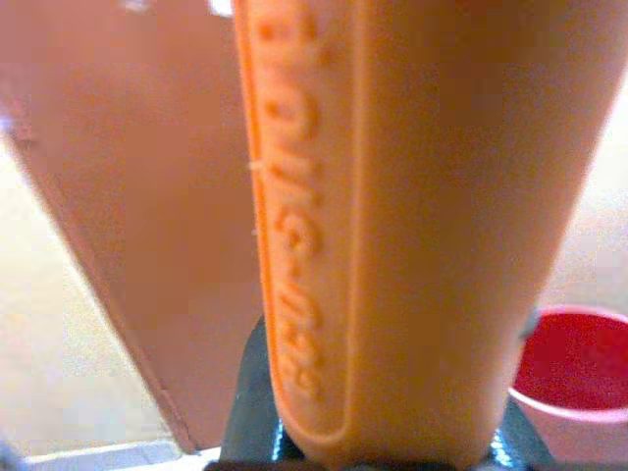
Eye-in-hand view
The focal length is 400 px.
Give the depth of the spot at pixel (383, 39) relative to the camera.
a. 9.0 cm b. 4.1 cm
b.
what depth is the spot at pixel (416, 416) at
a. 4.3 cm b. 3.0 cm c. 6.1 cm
c.
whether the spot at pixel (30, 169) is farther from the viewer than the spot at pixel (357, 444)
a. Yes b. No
a.
